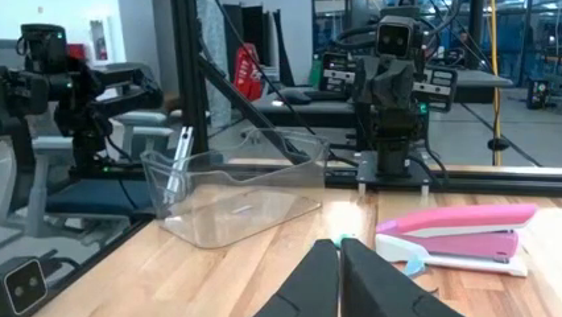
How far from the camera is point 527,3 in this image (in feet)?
15.559

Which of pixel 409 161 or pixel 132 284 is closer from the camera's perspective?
pixel 132 284

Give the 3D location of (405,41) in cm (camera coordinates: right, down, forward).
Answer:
(16.7, -15.6, 57.6)

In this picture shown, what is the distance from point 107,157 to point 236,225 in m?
0.444

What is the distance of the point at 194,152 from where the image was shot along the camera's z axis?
31.52 inches

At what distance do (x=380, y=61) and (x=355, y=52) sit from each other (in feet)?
0.195

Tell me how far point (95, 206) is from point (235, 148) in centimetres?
98.1

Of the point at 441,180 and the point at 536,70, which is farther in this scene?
the point at 536,70

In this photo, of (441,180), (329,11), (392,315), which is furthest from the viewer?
(329,11)

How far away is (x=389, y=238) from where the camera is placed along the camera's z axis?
0.493m

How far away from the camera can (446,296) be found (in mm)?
426

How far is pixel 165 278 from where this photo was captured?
483 millimetres

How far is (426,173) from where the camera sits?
752mm

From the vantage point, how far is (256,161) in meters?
0.749

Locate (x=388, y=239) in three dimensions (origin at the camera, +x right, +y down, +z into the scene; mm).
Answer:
(126, 95, 493)

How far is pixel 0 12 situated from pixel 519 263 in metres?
5.614

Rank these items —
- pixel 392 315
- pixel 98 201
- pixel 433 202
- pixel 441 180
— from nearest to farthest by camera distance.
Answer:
pixel 392 315 → pixel 433 202 → pixel 441 180 → pixel 98 201

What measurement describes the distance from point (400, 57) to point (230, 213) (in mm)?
310

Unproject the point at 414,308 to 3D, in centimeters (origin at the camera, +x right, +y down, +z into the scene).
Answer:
(2.1, 2.4, 6.6)

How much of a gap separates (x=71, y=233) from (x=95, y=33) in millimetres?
3888

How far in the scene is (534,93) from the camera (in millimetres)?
4990

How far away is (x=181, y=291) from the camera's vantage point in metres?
0.454

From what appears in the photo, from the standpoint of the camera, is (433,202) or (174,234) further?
(433,202)
